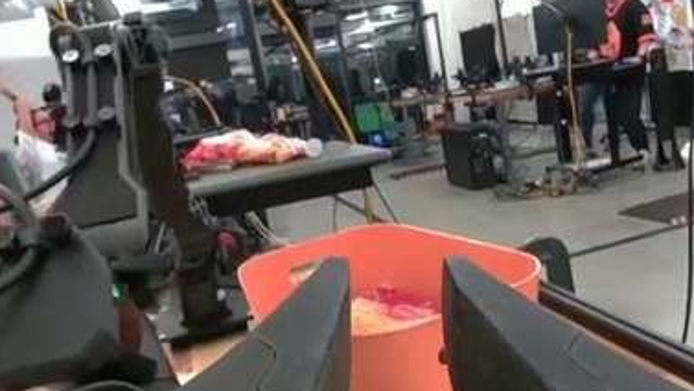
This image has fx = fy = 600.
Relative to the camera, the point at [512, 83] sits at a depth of 14.8 ft.
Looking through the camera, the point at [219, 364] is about 0.2 ft away.
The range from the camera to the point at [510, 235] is 11.6 ft.
